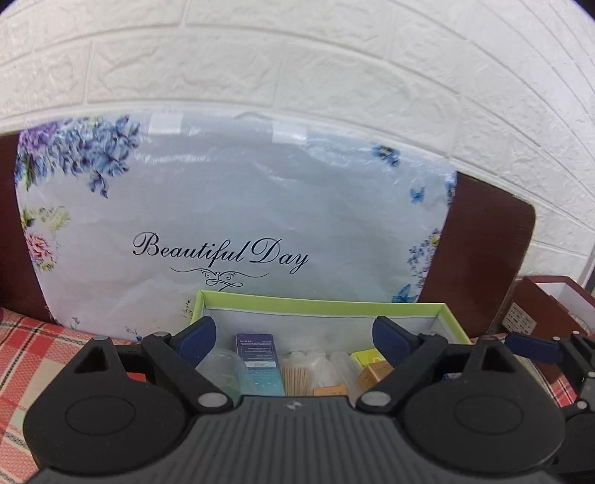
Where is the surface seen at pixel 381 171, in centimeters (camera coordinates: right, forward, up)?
(8.2, 24.3, 7.5)

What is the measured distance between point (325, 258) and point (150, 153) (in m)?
0.192

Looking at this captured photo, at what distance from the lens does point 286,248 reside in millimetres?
262

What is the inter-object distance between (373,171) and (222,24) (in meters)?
0.199

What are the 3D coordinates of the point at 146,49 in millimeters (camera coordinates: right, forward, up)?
(-135, 176, 186)

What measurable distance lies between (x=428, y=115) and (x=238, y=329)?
0.997ft

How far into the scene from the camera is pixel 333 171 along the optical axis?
9.31 inches

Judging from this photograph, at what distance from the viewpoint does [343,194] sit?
0.247 meters

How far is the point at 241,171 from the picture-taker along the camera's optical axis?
0.738 ft

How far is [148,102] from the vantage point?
201mm

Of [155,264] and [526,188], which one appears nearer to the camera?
[155,264]

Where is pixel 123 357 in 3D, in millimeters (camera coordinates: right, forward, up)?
(-62, 82, -38)

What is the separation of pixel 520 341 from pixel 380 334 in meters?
0.148

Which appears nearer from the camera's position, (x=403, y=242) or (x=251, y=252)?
(x=251, y=252)

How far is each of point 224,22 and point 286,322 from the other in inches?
11.82

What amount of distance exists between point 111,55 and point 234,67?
5.08 inches

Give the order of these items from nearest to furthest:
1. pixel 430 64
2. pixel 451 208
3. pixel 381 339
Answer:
pixel 381 339
pixel 430 64
pixel 451 208

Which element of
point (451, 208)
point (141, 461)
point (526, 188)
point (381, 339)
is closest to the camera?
point (141, 461)

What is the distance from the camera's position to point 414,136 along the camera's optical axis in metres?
0.252

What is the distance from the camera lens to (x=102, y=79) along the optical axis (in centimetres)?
17.9

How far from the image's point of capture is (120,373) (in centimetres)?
6.5

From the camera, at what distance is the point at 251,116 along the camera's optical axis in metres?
0.219

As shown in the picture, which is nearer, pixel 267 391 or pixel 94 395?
pixel 94 395
